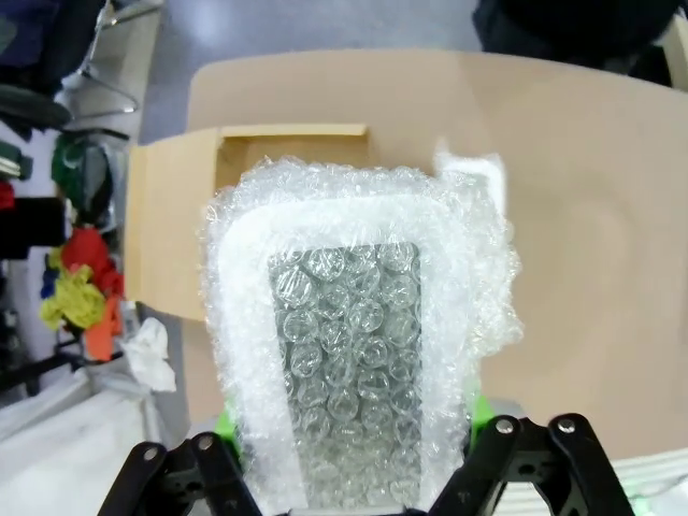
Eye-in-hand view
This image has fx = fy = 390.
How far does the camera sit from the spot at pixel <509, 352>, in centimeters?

The camera is 49.1 centimetres from the spot at pixel <509, 352>.

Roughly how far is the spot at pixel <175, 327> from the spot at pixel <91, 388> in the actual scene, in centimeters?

About 68.6 centimetres apart.

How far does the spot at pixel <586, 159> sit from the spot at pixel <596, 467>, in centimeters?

About 50.0 centimetres.

